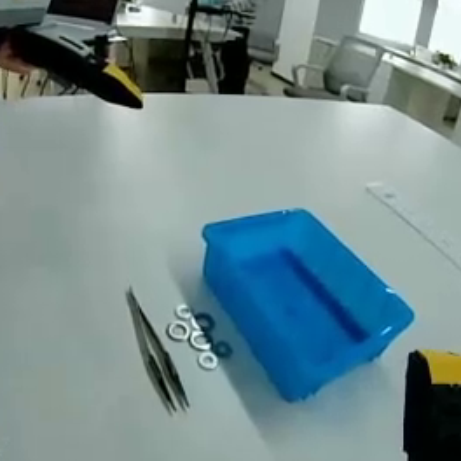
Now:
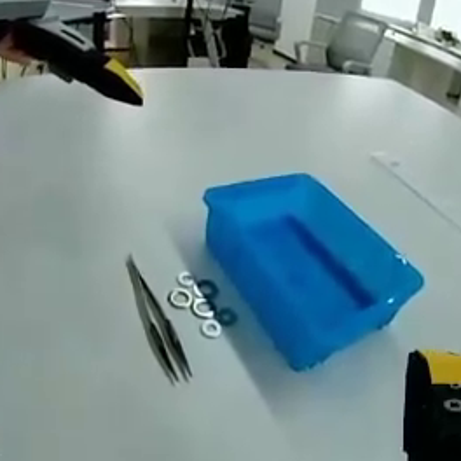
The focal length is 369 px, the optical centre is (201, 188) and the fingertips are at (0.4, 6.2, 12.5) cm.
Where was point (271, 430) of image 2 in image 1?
[265, 460]
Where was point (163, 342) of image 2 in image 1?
[161, 374]
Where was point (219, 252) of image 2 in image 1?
[215, 286]
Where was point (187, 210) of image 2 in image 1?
[185, 241]
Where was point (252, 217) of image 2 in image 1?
[248, 252]
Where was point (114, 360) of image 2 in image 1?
[112, 386]
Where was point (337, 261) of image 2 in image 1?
[331, 294]
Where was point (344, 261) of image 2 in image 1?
[337, 295]
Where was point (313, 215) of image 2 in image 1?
[308, 249]
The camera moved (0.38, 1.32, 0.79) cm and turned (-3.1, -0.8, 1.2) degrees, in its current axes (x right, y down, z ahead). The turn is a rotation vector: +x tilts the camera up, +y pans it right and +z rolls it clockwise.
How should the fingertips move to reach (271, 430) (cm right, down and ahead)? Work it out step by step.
Match in image 1: (265, 460)
Lens distortion: too large to triangulate
Depth ≈ 19.3 cm
Right of the camera ≈ 4.4 cm
Down from the camera ≈ 15.2 cm
From the fingertips = (right, down, depth) - fingertips = (4.4, 15.2, 19.3) - (0.4, 6.2, 12.5) = (4.0, 9.0, 6.8) cm
Between the fingers? no
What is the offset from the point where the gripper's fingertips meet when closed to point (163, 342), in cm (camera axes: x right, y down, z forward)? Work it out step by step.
Match in image 1: (161, 374)
Lens distortion: too large to triangulate
Depth ≈ 24.4 cm
Right of the camera ≈ -2.7 cm
Down from the camera ≈ 10.9 cm
From the fingertips = (right, down, depth) - fingertips = (-2.7, 10.9, 24.4) - (0.4, 6.2, 12.5) = (-3.1, 4.7, 11.9) cm
Between the fingers? no
